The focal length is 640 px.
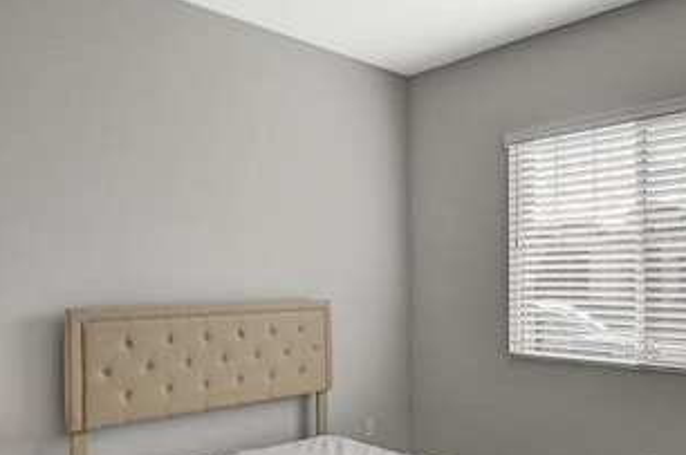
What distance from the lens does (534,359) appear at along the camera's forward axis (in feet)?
12.6

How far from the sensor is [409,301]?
4.75m

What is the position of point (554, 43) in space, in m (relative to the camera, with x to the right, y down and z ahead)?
(1.30, -1.11, 3.87)

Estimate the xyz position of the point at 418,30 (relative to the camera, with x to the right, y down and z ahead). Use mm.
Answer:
(480, -1187, 3982)

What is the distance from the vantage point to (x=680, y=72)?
322 centimetres

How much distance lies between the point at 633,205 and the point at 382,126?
1.93m

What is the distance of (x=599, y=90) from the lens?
11.8ft

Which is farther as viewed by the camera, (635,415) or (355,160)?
(355,160)

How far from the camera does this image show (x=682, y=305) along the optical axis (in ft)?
10.2

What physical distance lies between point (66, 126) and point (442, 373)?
2760 mm

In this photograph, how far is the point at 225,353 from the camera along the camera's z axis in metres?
3.60

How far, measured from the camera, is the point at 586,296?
3.61 meters

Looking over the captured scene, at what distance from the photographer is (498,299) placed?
162 inches

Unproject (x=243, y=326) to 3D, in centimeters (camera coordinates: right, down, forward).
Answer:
(-54, 57, 369)

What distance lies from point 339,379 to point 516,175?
1.79m

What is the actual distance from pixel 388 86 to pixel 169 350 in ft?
8.12

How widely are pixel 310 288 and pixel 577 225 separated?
5.64 ft

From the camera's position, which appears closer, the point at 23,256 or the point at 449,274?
the point at 23,256

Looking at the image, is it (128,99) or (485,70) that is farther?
(485,70)

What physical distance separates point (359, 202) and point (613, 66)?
1854 millimetres

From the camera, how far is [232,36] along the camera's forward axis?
3912mm
